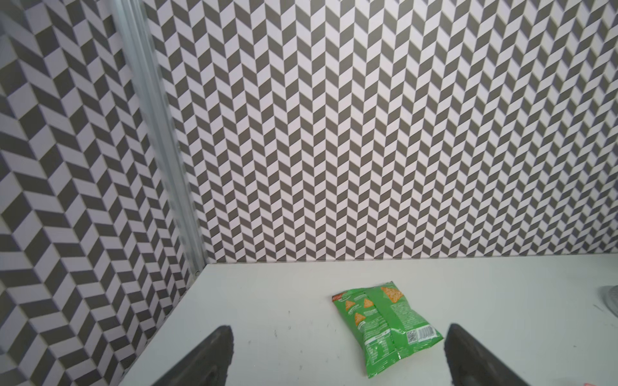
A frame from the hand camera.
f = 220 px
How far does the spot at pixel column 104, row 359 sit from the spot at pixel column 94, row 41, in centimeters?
About 41.6 cm apart.
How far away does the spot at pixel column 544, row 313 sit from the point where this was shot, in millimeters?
I'd say 401 mm.
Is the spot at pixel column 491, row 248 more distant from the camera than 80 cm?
No
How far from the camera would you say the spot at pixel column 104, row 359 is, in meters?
Looks like 0.304 m.
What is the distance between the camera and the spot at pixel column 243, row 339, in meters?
Depth: 0.350 m.
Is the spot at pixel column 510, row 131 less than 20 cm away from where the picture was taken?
No
